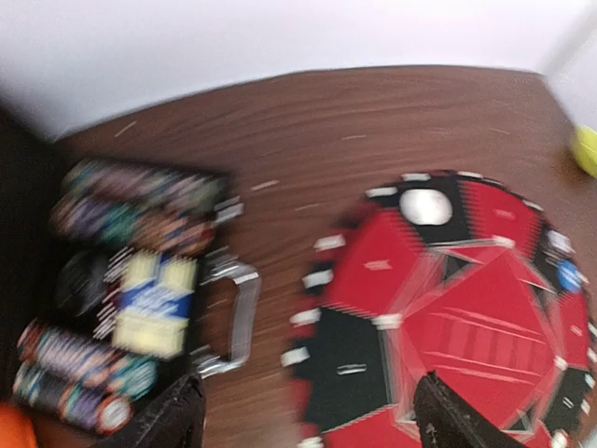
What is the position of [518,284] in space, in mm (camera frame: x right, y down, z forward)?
(281, 68, 352)

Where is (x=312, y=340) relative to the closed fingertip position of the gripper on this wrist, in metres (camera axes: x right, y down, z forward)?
(0.004, 0.054, 0.207)

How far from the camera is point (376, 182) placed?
14.79 inches

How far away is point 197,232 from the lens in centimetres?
28.6

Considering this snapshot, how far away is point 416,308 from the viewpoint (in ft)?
1.06

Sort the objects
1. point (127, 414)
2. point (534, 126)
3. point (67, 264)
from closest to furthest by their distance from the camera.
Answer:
point (127, 414) < point (67, 264) < point (534, 126)

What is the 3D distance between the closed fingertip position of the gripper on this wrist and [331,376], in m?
0.22

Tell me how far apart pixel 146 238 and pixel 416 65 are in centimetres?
50.0

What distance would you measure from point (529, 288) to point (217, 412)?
16.25 inches

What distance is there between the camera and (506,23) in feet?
1.38

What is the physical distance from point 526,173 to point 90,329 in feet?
2.09

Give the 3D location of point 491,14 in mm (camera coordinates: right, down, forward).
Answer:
(322, -384, 395)

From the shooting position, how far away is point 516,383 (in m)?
0.30

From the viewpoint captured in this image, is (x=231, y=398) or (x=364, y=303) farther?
(x=364, y=303)

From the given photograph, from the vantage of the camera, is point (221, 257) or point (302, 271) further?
point (302, 271)

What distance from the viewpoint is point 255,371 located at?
0.28m

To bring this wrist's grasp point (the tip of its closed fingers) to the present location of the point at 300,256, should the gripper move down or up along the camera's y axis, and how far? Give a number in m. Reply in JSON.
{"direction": "up", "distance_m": 0.028}

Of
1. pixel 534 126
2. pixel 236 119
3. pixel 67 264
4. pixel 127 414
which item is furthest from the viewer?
pixel 534 126

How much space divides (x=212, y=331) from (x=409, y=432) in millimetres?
232

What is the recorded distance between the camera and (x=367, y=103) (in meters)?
0.42

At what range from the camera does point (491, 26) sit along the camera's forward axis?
1.390 feet

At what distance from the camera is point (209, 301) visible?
0.990 feet

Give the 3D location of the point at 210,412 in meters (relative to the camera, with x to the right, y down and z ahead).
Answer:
(-0.095, 0.175, 0.264)

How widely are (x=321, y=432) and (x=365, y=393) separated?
0.196 ft

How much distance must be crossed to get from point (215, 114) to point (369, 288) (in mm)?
293

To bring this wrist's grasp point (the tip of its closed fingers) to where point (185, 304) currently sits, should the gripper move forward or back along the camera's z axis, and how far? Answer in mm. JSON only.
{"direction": "forward", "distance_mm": 178}

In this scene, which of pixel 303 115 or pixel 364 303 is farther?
pixel 303 115
